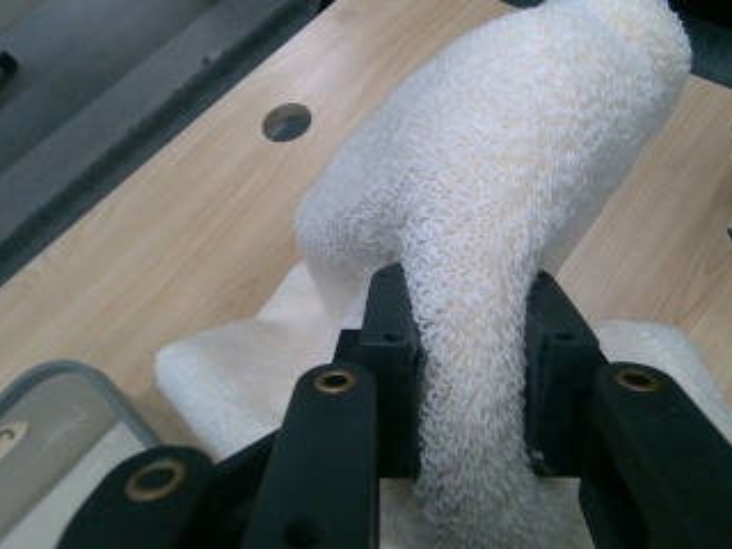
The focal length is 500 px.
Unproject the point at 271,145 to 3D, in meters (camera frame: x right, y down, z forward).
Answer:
(-0.088, -0.122, 0.477)

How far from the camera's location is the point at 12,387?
30.7cm

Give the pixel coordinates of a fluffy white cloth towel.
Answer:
(495, 195)

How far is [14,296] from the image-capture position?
0.454 meters

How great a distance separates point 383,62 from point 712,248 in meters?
0.344

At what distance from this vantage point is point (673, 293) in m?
0.340

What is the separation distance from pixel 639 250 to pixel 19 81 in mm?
1853

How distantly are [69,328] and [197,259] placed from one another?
117 millimetres

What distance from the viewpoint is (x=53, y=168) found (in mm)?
1401

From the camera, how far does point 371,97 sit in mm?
482

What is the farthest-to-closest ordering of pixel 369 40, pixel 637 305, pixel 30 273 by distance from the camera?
pixel 369 40, pixel 30 273, pixel 637 305

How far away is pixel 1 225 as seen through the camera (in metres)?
1.340

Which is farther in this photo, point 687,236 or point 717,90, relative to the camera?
point 717,90

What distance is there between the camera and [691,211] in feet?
1.196

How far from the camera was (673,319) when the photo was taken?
1.090 feet

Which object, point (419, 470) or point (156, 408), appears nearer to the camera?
point (419, 470)

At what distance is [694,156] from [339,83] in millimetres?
330

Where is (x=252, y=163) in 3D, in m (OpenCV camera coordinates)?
(-0.104, -0.103, 0.472)
